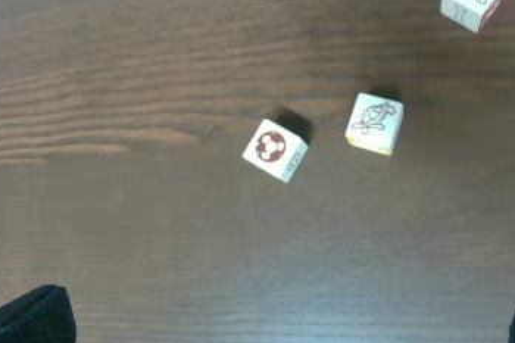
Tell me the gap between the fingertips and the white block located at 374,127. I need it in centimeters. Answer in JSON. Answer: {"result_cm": 22}
